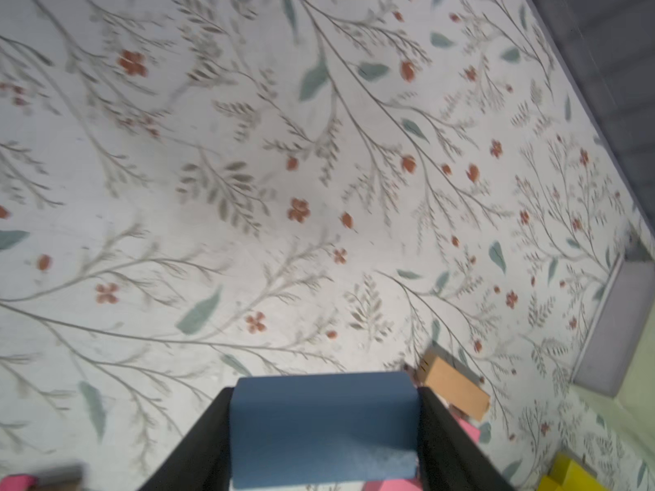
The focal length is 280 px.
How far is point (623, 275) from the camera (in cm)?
33.7
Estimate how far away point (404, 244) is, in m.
0.23
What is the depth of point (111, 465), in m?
0.16
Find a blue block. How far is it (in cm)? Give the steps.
Pixel: (315, 428)
Opposite edges: (229, 434), (418, 423)
Span in pixels = sqrt((418 - 229)^2 + (434 - 423)^2) = 189 px
Actual span ≈ 5.4 cm
Depth = focal length * actual span / span in pixels = 280 * 5.4 / 189 = 8.0 cm
